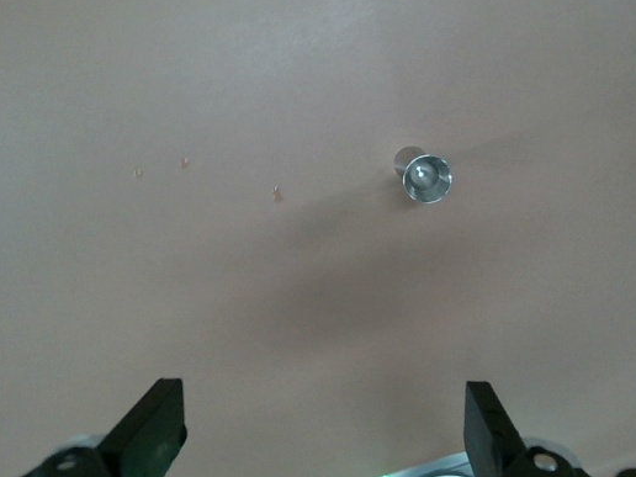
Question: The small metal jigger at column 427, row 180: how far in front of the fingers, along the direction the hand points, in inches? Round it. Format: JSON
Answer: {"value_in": 17}

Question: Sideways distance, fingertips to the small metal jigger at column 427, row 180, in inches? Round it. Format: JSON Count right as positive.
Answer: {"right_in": 4}

